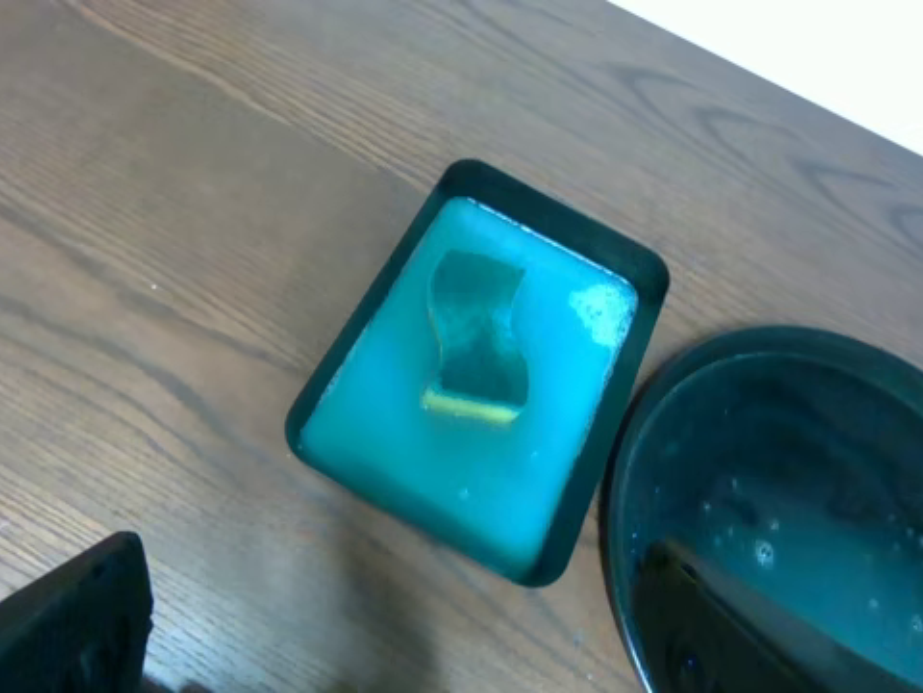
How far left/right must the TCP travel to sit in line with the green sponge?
Right by 5.5 centimeters
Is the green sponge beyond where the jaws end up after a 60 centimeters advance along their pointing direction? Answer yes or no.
No
